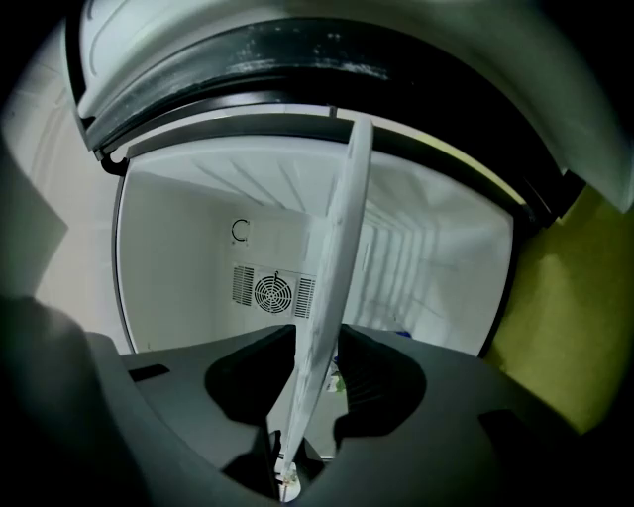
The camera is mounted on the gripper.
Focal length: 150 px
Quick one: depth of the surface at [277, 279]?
Estimated at 29.6 cm.

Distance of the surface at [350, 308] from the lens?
29.7 cm.

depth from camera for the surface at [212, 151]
About 8.5 cm.

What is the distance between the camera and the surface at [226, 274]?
About 30.6 cm.

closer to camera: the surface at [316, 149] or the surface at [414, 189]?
It looks like the surface at [316, 149] is nearer.

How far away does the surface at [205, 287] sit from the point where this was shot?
26.5 cm or so.

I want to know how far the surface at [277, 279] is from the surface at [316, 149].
That's roughly 25.7 cm.

